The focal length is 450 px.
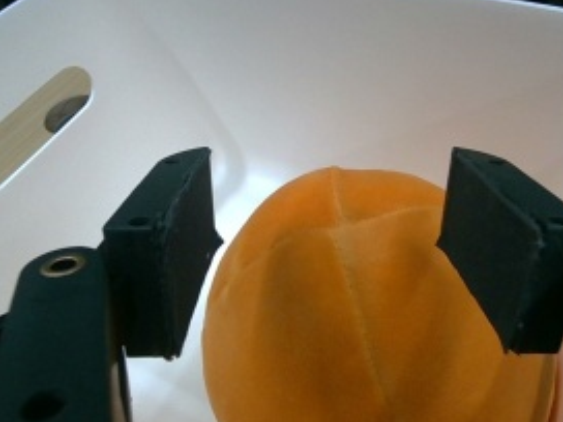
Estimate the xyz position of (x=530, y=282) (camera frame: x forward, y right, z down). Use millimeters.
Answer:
(75, 43, 12)

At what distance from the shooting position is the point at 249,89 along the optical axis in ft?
0.837

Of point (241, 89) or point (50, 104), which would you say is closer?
point (241, 89)

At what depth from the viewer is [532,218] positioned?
0.249 ft

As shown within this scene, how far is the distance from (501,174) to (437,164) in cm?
14.3

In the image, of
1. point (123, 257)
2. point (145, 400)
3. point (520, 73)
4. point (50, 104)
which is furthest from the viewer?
point (50, 104)

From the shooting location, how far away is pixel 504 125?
7.61 inches

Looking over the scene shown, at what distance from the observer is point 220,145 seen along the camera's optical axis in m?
0.300

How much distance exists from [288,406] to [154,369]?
0.172m

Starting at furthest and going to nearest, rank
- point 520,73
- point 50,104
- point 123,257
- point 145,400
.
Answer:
point 50,104 > point 145,400 > point 520,73 > point 123,257

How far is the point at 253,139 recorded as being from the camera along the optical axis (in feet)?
0.944

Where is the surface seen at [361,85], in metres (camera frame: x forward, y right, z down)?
(0.216, 0.039, -0.061)

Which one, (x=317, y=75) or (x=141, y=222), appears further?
(x=317, y=75)

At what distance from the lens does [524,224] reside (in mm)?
76

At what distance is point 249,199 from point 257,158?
2.8cm

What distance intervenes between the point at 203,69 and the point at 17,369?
22.7cm

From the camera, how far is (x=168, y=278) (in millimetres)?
80

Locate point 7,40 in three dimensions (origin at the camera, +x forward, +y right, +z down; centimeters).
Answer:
(20.3, -12.2, -7.6)

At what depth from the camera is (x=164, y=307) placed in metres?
0.081

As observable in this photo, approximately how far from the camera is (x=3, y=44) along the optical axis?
0.202m

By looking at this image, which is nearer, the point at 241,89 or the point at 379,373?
the point at 379,373

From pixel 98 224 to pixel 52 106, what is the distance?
0.184 metres

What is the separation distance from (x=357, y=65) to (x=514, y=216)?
0.479ft
